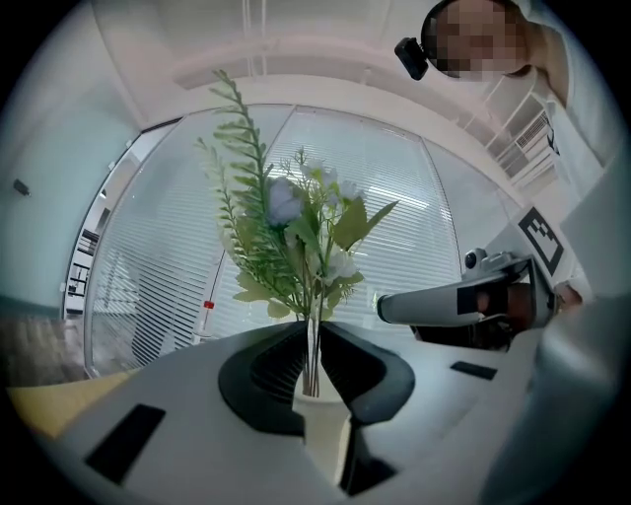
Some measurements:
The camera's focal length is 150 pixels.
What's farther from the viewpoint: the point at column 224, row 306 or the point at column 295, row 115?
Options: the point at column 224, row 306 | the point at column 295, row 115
the point at column 295, row 115
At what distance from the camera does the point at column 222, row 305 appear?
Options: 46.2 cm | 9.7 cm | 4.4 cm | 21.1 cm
46.2 cm
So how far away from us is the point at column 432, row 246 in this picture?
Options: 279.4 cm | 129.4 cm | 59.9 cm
59.9 cm
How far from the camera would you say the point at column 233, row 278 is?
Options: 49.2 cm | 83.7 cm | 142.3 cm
49.2 cm
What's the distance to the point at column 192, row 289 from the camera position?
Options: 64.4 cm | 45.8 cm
45.8 cm
